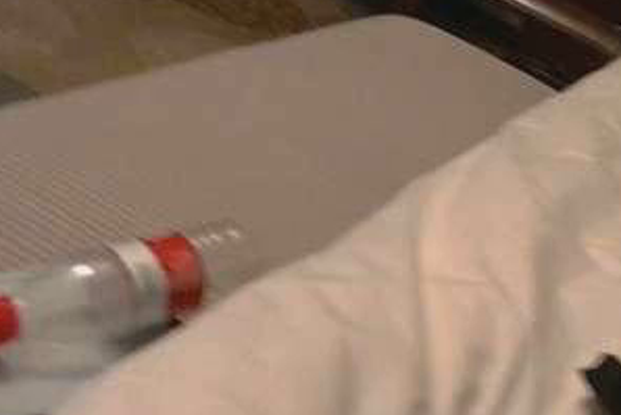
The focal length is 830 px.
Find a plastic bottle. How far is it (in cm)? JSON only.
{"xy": [65, 322], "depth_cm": 54.3}
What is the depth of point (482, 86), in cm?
140.8
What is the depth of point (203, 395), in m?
0.32
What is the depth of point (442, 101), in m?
1.27
